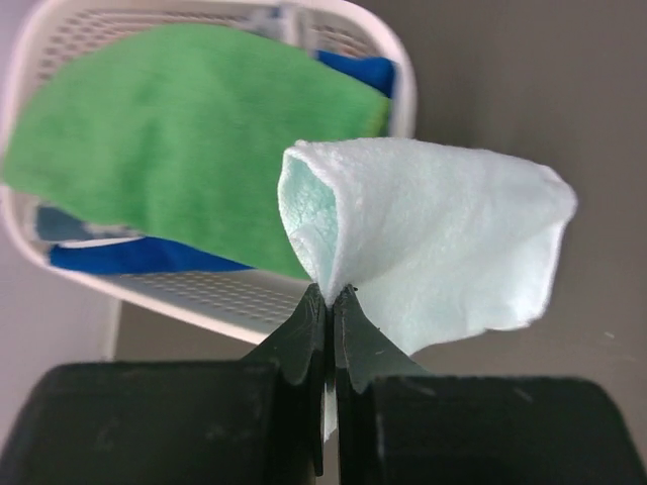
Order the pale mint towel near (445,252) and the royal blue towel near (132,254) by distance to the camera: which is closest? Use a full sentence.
Between the pale mint towel near (445,252) and the royal blue towel near (132,254), the lens is nearest to the pale mint towel.
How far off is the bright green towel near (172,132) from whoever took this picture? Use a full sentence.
From the lens, the bright green towel near (172,132) is about 248 millimetres away.
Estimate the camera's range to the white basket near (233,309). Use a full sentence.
Judging by eye, the white basket near (233,309) is 310 millimetres from the camera.
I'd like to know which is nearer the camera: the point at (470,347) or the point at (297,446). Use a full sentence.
Between the point at (470,347) and the point at (297,446), the one that comes first in depth is the point at (297,446).
